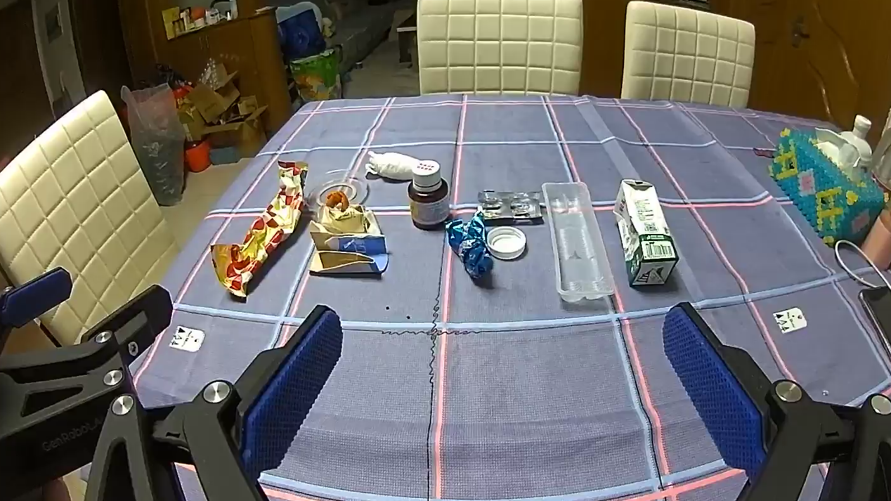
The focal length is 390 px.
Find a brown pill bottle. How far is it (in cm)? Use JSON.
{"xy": [427, 193], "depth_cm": 40.9}
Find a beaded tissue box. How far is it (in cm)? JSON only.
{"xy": [836, 189], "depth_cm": 38.9}
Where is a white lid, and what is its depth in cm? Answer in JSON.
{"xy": [508, 241], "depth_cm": 41.4}
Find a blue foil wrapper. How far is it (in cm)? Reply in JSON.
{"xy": [465, 235], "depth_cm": 38.4}
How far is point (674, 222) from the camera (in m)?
0.448
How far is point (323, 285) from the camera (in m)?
0.357
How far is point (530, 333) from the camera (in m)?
0.323
